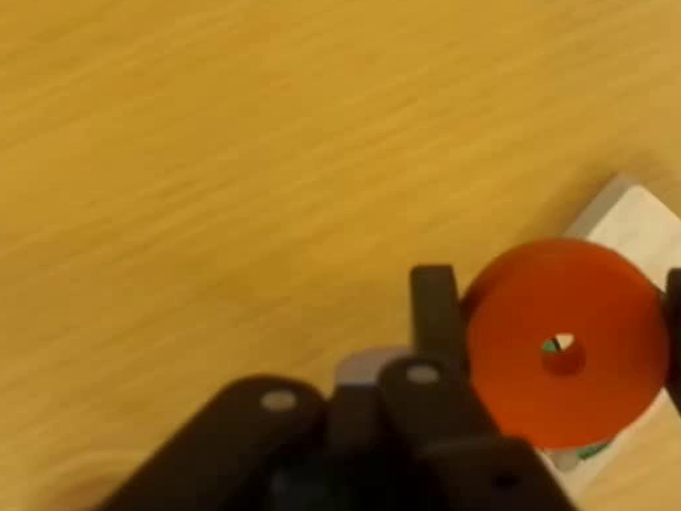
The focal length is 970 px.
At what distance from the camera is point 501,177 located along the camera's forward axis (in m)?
0.252

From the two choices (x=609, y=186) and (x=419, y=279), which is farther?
(x=609, y=186)

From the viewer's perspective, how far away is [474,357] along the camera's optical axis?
6.52 inches

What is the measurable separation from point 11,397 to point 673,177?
7.27 inches

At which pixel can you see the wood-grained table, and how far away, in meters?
(96, 48), 0.228 meters

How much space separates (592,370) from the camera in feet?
0.543

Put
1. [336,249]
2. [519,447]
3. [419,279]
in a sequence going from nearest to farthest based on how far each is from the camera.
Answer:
[519,447] < [419,279] < [336,249]

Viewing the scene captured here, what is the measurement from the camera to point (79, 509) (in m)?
0.270

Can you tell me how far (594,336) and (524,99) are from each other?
3.86 inches

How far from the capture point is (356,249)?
25.4cm

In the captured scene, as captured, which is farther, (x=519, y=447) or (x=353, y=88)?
(x=353, y=88)

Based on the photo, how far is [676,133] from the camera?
10.02 inches

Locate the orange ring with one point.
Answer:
[563, 296]

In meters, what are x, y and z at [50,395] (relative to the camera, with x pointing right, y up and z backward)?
(-0.075, -0.036, -0.257)

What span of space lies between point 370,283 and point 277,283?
0.081 ft

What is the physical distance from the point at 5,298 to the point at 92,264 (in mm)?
23

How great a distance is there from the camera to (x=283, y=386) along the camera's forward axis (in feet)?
0.401

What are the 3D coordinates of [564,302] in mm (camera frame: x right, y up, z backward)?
(38, -8, -163)

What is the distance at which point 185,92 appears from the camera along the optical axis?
0.770ft
